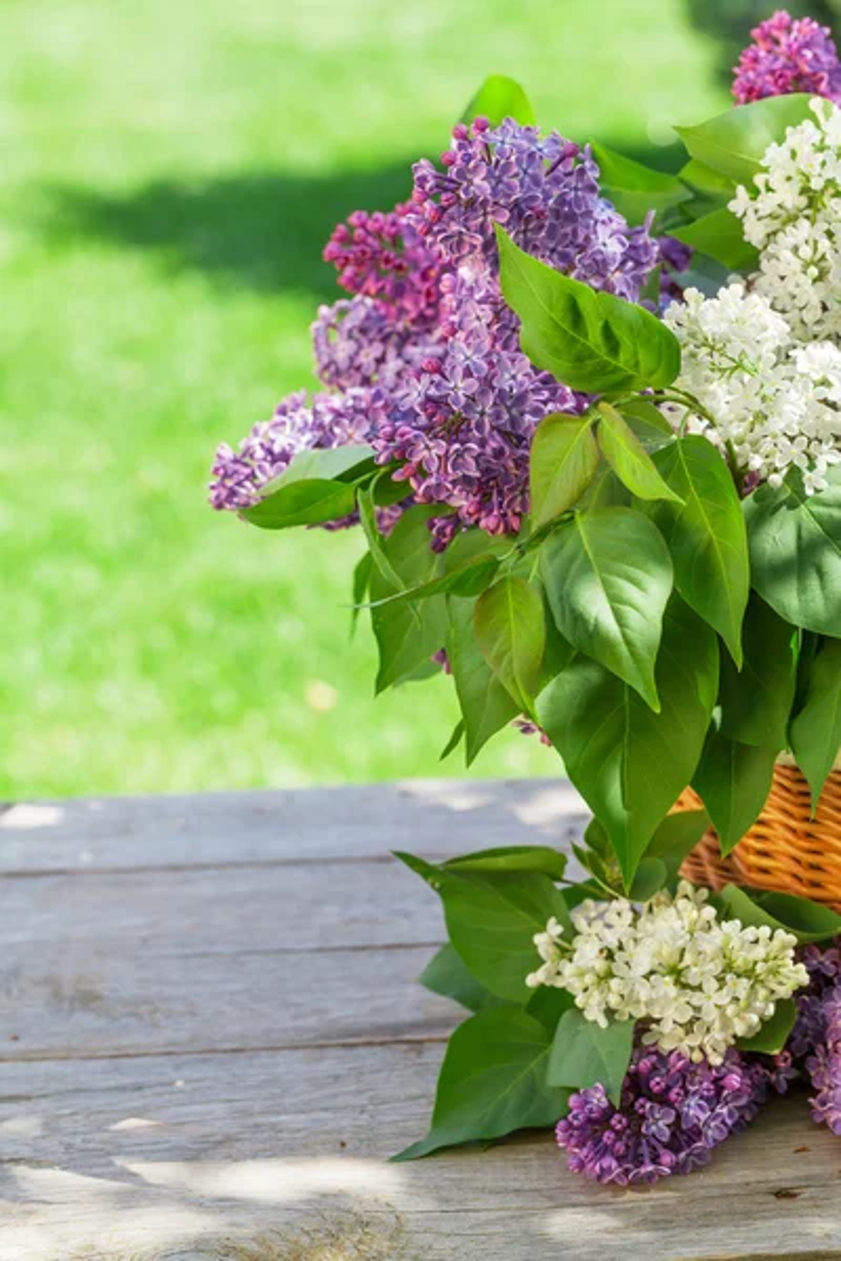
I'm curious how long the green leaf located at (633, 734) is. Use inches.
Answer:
4.0 in
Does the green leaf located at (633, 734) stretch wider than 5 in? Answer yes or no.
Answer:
No
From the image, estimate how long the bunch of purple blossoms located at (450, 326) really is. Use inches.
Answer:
6.9 in
